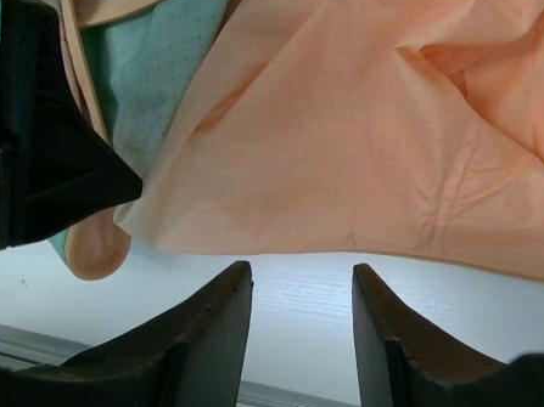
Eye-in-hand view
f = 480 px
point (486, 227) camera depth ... 21.4 centimetres
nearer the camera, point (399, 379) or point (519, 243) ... point (399, 379)
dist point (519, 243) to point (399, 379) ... 17.5 centimetres
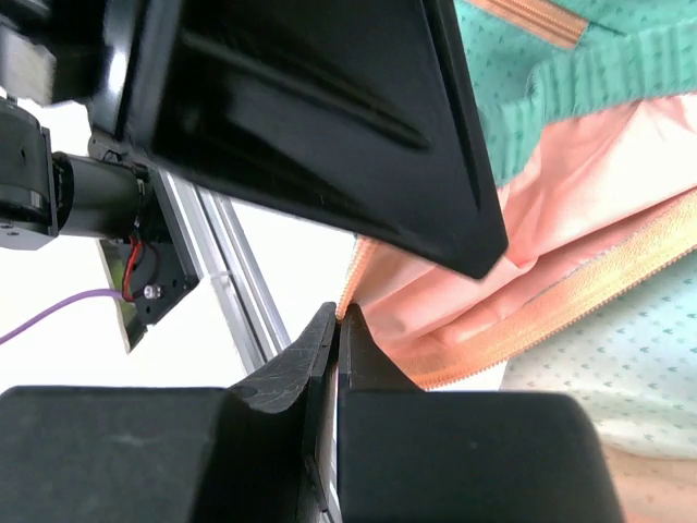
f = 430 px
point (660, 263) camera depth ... 13.8 centimetres
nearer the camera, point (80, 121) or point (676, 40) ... point (676, 40)
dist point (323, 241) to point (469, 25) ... 13.6 centimetres
